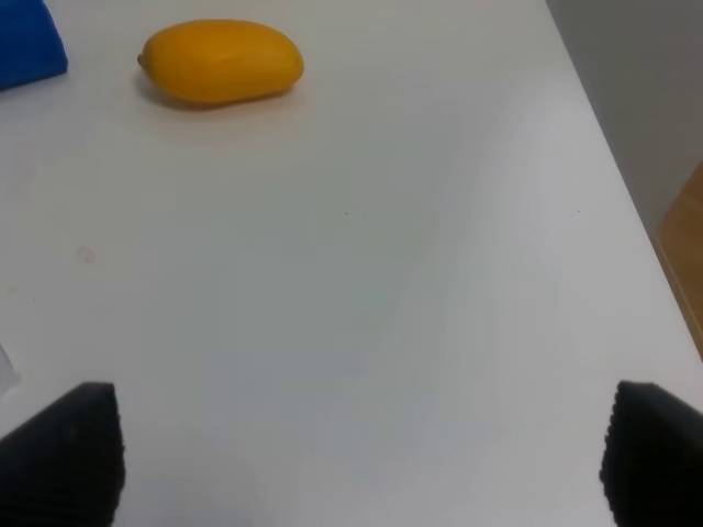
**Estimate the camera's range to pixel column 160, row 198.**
47.5cm

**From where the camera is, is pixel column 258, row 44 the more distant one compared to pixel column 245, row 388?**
yep

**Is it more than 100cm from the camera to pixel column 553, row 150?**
nope

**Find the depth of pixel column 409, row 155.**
50.8cm

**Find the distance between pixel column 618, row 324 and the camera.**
42.5cm

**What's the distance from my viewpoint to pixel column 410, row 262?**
44.8cm

